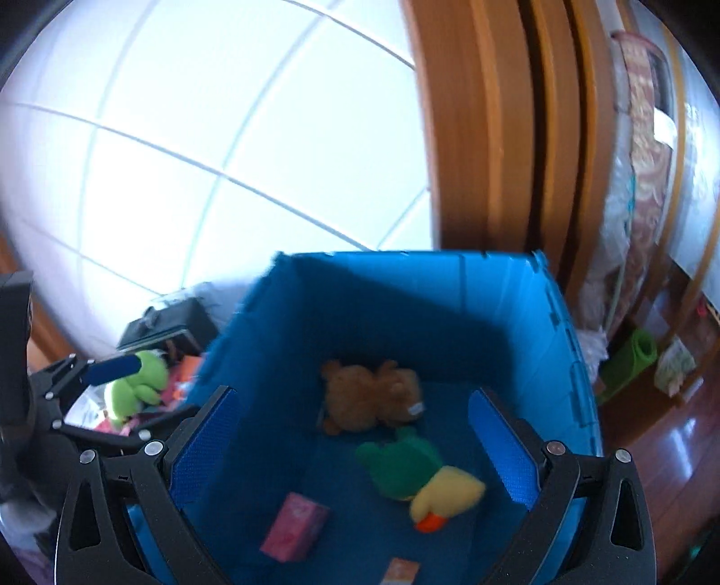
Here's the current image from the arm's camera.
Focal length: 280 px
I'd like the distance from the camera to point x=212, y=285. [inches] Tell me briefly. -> The estimated depth of point x=212, y=285 from the camera is 27.9 in.
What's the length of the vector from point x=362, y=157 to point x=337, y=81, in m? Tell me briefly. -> The direct distance between point x=362, y=157 and point x=337, y=81 works out to 0.191 m.
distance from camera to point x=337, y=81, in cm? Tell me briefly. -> The range from the camera to point x=337, y=81 is 43.7 cm.
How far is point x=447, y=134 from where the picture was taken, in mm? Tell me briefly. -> The estimated depth of point x=447, y=134 from the camera is 451 mm.
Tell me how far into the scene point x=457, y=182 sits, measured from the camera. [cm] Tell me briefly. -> The estimated depth of point x=457, y=182 from the camera is 51.6 cm.
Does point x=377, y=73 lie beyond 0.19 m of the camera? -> yes
